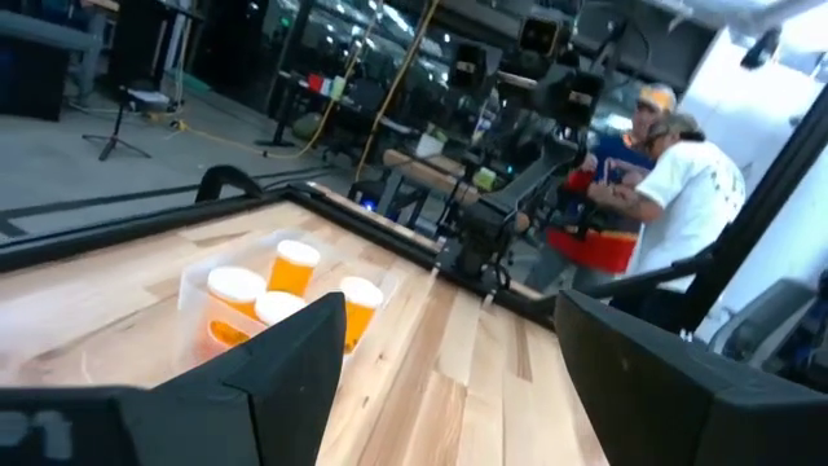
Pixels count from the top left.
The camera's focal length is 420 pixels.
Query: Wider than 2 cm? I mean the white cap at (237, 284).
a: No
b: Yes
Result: b
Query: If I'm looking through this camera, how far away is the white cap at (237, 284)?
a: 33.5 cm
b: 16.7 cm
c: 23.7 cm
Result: a
